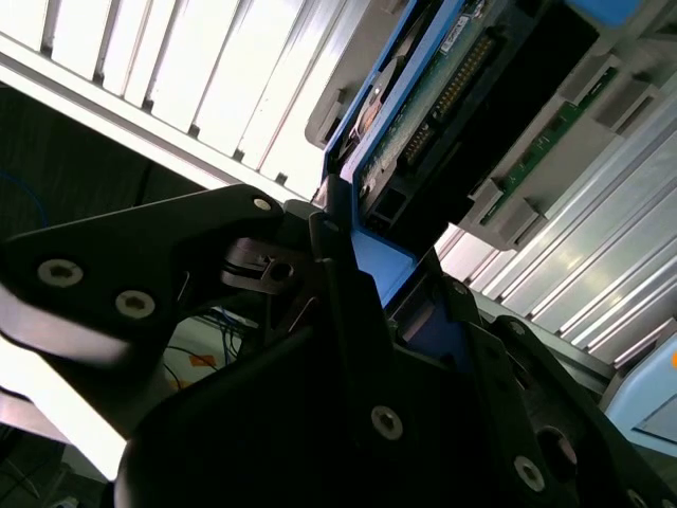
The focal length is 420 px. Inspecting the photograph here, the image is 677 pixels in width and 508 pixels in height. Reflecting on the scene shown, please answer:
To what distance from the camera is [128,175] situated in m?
1.256

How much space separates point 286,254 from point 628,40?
306mm

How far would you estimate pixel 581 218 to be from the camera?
1.174 feet

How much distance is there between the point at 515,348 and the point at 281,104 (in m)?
0.270

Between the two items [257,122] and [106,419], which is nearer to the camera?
[106,419]

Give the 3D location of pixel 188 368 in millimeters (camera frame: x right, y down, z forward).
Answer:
(-524, 414, 1473)

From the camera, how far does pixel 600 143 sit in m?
0.318

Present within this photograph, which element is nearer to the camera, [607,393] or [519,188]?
[519,188]

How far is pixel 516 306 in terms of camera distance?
410 millimetres

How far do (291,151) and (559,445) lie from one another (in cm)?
29.6

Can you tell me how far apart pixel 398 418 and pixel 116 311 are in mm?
49

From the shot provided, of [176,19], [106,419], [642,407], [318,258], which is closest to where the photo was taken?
[106,419]

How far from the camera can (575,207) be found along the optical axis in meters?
0.354

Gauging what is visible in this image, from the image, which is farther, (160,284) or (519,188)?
(519,188)

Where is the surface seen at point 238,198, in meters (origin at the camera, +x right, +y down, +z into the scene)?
(-0.026, -0.014, 0.109)

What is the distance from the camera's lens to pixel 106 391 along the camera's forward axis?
66 millimetres

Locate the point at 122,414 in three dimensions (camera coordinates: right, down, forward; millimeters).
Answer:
(-33, 25, 64)

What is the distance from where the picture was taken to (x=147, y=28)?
11.86 inches

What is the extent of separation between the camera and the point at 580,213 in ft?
1.167

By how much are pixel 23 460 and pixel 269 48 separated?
2.450 metres

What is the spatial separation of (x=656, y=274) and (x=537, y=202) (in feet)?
0.485

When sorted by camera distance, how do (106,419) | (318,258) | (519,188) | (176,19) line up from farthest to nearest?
(519,188)
(176,19)
(318,258)
(106,419)

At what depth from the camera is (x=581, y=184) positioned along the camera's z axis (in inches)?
13.49
